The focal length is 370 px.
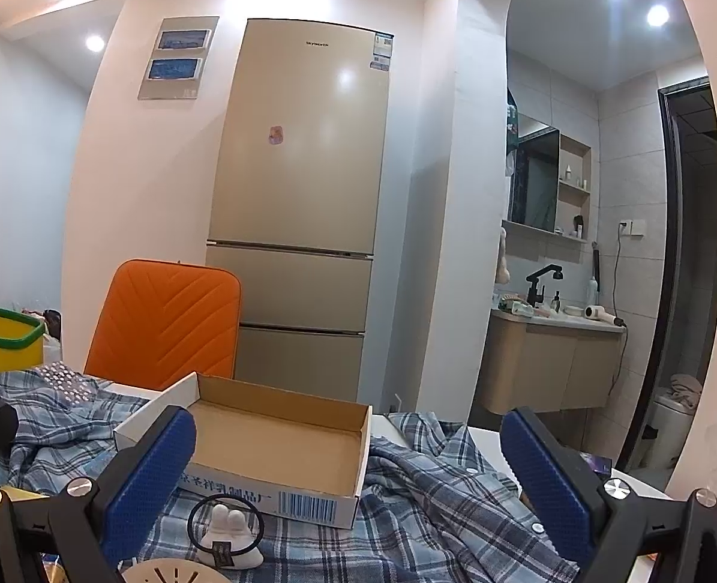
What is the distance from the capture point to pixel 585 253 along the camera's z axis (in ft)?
6.08

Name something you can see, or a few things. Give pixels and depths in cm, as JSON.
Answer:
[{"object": "white charm", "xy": [224, 533], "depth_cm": 20.5}, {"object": "shirt", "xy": [439, 527], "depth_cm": 26.6}]

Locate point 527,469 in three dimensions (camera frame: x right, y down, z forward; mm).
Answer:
(47, 49, 86)

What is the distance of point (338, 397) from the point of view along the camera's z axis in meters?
1.17

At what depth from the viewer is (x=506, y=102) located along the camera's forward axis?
1.24m

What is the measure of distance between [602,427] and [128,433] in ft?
6.98

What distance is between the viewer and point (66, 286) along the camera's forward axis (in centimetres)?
140.7

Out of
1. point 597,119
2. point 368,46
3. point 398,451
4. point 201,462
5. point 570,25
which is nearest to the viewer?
point 201,462

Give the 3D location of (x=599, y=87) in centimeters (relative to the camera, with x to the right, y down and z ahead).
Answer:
(155.9, -132.2, 172.5)

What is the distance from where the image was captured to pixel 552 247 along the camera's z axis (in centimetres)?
180.6

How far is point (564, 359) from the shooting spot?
1.38 meters

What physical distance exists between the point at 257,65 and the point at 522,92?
4.842 ft

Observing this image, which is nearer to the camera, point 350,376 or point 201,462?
point 201,462

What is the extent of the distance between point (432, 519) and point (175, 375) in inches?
22.51

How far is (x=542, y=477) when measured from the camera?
78 mm

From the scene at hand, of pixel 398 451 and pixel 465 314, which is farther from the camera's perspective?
pixel 465 314

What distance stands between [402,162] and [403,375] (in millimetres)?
963

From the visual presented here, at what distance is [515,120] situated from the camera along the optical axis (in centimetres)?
131.7
